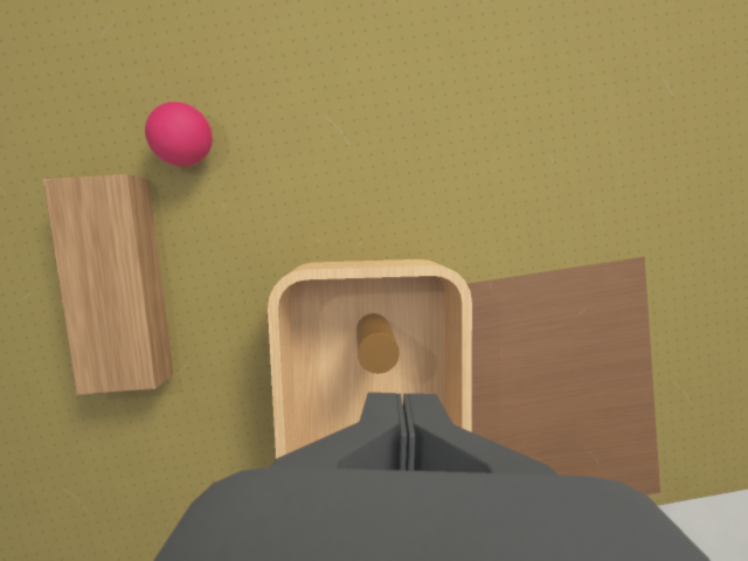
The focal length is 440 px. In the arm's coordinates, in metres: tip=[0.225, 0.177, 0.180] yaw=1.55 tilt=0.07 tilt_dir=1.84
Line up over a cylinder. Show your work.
Cylinder: at (376, 344)
Where the gripper would land: (372, 312)
Error right in the picture ≈ -0.001 m
Error up in the picture ≈ -0.008 m
Picture right, in the arm's axes = (cos(yaw), sin(yaw)) = (cos(1.55), sin(1.55)) = (0.021, 1.000)
Picture up, in the arm's axes = (-sin(yaw), cos(yaw)) = (-1.000, 0.021)
Move = error right * picture right + error up * picture up = -0.001 * (0.021, 1.000) + (-0.008) * (-1.000, 0.021) = (0.008, -0.001) m
Target = tip + move = (0.225, 0.177) + (0.008, -0.001) = (0.233, 0.176) m
Distance to move = sqrt(0.008^2 + (-0.001)^2) = 0.008 m
Lined up to begin with (within 0.02 m)? 0.008 < 0.02, so yes
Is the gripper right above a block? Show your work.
Block: at (110, 282)
Where the gripper would land: (372, 312)
Error right in the picture ≈ -0.183 m
Error up in the picture ≈ 0.024 m
Picture right, in the arm's axes = (cos(yaw), sin(yaw)) = (cos(1.55), sin(1.55)) = (0.021, 1.000)
Picture up, in the arm's axes = (-sin(yaw), cos(yaw)) = (-1.000, 0.021)
Move = error right * picture right + error up * picture up = -0.183 * (0.021, 1.000) + 0.024 * (-1.000, 0.021) = (-0.028, -0.182) m
Target = tip + move = (0.225, 0.177) + (-0.028, -0.182) = (0.197, -0.005) m
Distance to move = sqrt((-0.028)^2 + (-0.182)^2) = 0.184 m
Lined up (within 0.02 m)? 0.184 >= 0.02, so no
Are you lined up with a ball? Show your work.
Ball: at (178, 133)
Where the gripper would land: (372, 312)
Error right in the picture ≈ -0.132 m
Error up in the picture ≈ 0.123 m
Picture right, in the arm's axes = (cos(yaw), sin(yaw)) = (cos(1.55), sin(1.55)) = (0.021, 1.000)
Picture up, in the arm's axes = (-sin(yaw), cos(yaw)) = (-1.000, 0.021)
Move = error right * picture right + error up * picture up = -0.132 * (0.021, 1.000) + 0.123 * (-1.000, 0.021) = (-0.126, -0.129) m
Target = tip + move = (0.225, 0.177) + (-0.126, -0.129) = (0.099, 0.048) m
Distance to move = sqrt((-0.126)^2 + (-0.129)^2) = 0.180 m
Lined up (within 0.02 m)? 0.180 >= 0.02, so no
